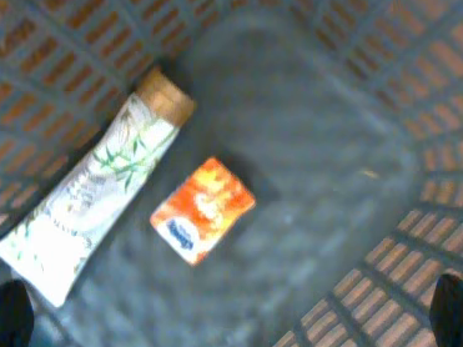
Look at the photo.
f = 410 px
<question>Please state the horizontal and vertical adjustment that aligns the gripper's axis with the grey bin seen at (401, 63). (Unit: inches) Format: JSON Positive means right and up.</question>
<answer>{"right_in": 4.5, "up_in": 0.3}</answer>
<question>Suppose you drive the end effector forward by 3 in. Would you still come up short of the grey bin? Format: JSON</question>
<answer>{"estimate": true}</answer>
